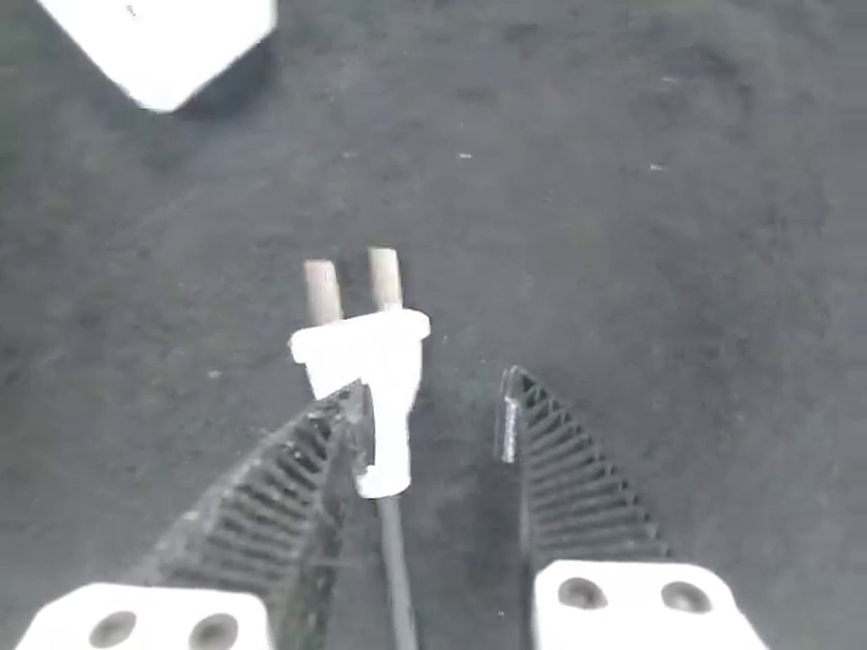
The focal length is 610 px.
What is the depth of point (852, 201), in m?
0.148
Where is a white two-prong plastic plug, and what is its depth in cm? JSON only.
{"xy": [374, 348], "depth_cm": 11.7}
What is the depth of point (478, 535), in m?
0.141
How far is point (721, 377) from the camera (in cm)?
14.8
